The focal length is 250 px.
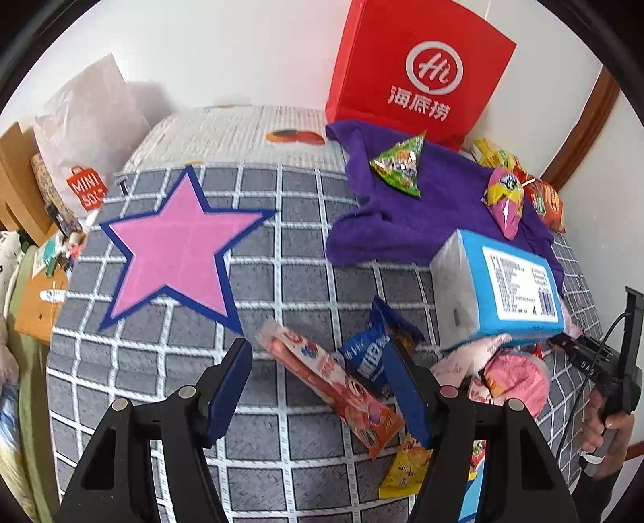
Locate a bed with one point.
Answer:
(282, 250)

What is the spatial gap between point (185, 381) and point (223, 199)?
0.170 metres

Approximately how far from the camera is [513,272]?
0.169 metres

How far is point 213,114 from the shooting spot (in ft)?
1.035

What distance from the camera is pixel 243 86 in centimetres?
31.7

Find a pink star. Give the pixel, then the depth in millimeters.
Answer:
(177,246), 191 millimeters

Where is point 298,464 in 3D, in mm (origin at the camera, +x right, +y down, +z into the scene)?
(-13, 120, 129)

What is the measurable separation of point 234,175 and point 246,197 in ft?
0.121

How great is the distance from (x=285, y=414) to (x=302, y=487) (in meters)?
0.055

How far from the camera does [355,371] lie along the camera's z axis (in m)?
0.163

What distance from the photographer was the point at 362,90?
25.4 cm

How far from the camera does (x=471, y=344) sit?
0.149m

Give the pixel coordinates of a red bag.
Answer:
[419,68]

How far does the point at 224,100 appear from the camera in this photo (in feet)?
1.090

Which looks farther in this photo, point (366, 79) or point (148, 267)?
point (366, 79)

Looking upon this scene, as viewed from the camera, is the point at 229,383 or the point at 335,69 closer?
the point at 229,383

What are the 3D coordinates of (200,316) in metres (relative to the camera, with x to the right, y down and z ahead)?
(-0.087, 0.027, 0.167)

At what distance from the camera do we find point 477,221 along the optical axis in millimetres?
284

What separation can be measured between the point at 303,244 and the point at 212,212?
9.3 centimetres

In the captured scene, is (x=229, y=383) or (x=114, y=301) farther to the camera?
(x=114, y=301)
